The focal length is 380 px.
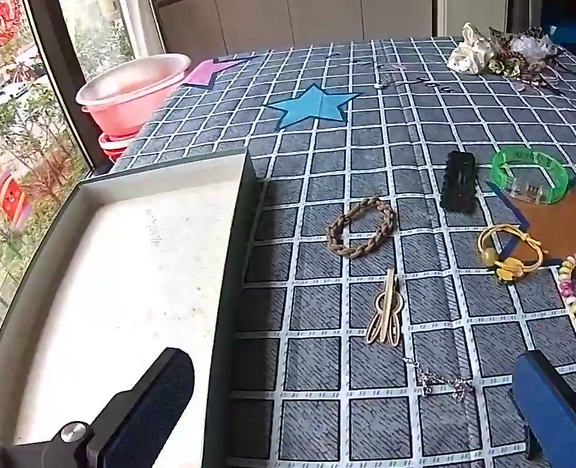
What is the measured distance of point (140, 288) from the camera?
0.293 meters

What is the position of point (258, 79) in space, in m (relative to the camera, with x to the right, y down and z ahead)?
(-0.055, -0.251, 0.587)

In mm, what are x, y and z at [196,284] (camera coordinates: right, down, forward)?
(-71, 38, 285)

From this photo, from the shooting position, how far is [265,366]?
0.229 m

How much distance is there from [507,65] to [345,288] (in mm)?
459

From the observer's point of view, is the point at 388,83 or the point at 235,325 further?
the point at 388,83

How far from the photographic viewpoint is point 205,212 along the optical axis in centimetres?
34.7

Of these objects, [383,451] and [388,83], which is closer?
[383,451]

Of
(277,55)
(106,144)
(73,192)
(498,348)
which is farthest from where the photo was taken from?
(106,144)

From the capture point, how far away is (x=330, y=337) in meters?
0.234

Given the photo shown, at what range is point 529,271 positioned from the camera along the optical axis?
233mm

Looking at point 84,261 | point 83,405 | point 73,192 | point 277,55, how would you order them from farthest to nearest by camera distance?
point 277,55, point 73,192, point 84,261, point 83,405

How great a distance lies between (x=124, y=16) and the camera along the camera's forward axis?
131.1 cm

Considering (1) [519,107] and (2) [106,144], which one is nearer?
(1) [519,107]

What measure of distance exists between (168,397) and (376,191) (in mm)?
273

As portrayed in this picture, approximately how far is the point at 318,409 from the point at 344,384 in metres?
0.022

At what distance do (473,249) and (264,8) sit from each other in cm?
144.3

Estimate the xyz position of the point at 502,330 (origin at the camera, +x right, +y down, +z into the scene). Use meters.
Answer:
(0.133, 0.062, 0.207)

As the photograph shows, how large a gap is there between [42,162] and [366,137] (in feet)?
3.712

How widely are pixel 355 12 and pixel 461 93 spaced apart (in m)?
1.127

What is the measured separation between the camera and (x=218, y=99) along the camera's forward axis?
0.558 m

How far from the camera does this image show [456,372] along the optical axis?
0.197 metres

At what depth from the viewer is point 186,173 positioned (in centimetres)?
37.4
